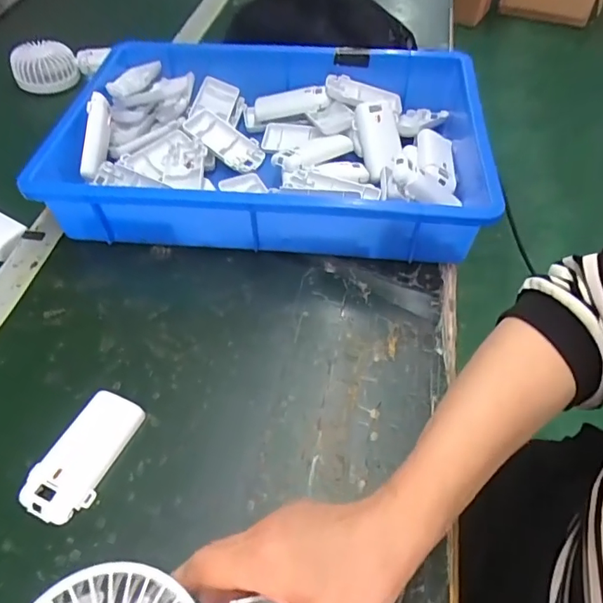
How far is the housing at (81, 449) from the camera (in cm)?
35.5
